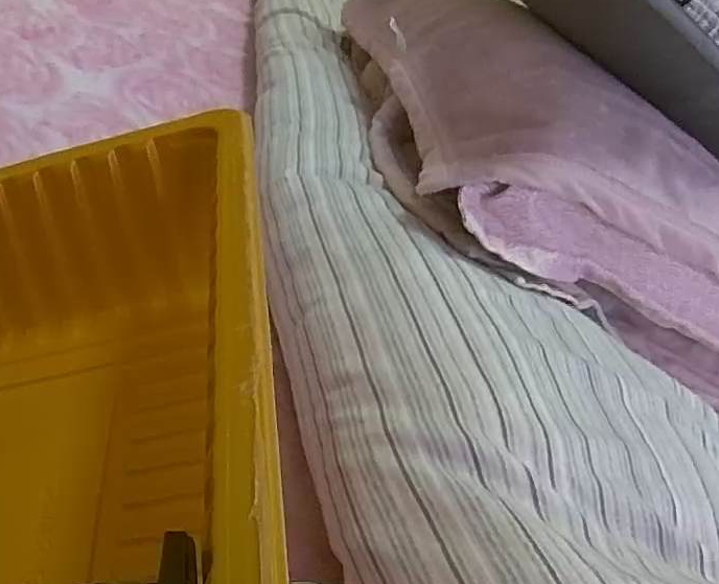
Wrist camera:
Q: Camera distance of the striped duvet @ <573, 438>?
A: Approx. 33.3 centimetres
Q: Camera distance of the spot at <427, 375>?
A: Approx. 34.6 centimetres
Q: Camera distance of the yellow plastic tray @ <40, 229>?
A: Approx. 29.2 centimetres
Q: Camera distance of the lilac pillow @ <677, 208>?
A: Approx. 49.7 centimetres
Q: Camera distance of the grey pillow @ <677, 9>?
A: Approx. 44.5 centimetres
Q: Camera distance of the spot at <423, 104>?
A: Approx. 57.7 centimetres
